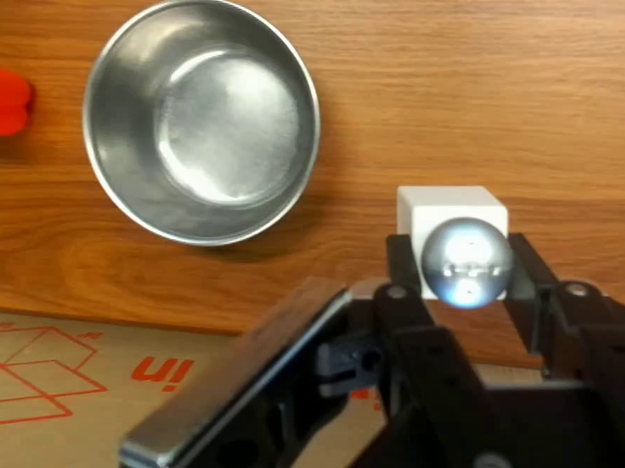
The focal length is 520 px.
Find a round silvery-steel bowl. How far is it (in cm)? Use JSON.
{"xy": [202, 121], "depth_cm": 29.7}
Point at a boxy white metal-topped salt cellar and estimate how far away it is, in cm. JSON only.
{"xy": [461, 242], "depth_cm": 15.1}
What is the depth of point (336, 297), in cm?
12.3
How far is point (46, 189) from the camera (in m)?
0.314
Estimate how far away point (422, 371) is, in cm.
9.4
